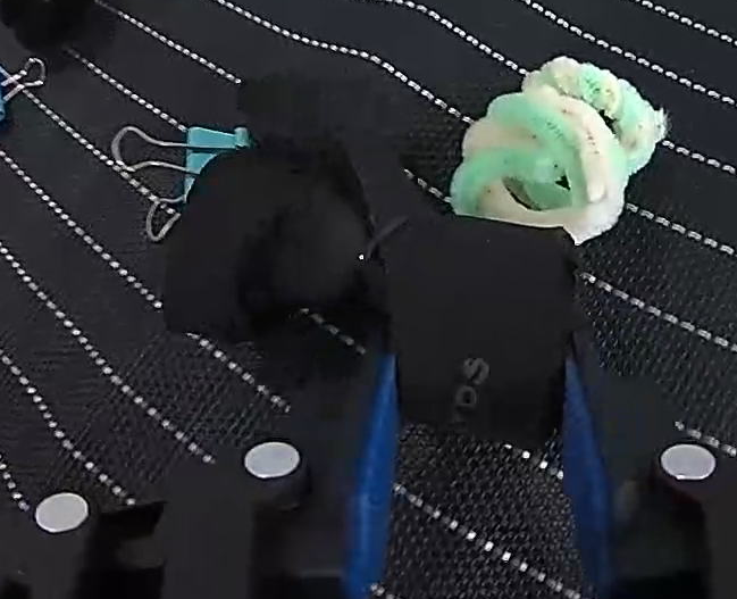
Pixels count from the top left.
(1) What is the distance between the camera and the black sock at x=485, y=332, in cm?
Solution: 11.1 centimeters
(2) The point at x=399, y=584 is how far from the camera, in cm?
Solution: 13.4 centimeters
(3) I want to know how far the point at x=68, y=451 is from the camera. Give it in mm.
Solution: 157 millimeters
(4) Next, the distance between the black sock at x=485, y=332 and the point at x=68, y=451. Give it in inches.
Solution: 4.2 inches
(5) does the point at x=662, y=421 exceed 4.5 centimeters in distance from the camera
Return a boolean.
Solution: true
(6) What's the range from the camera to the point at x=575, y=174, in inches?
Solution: 4.8 inches
